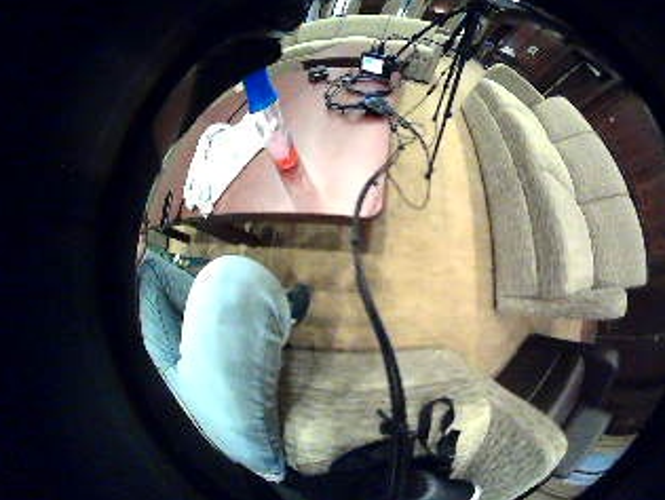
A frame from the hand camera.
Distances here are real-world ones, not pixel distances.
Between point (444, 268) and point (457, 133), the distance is 1131 millimeters.
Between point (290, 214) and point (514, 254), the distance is 902 millimeters.
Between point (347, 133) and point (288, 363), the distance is 772 millimeters.
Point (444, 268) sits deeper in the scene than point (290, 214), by 340 millimeters.
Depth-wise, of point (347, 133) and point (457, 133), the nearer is point (347, 133).
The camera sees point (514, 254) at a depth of 417 millimeters.
